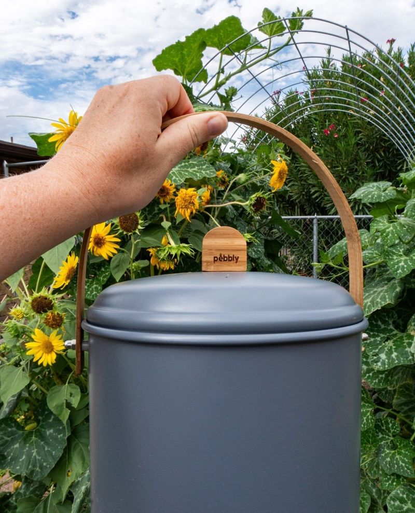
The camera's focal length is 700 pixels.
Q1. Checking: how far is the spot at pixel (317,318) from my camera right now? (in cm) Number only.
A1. 48.7

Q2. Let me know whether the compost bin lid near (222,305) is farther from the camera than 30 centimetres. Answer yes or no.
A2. Yes.

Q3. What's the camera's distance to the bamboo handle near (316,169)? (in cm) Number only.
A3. 57.1

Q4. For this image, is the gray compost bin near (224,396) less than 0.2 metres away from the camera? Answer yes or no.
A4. No.

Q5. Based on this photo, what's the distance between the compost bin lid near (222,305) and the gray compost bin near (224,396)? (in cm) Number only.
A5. 6.1

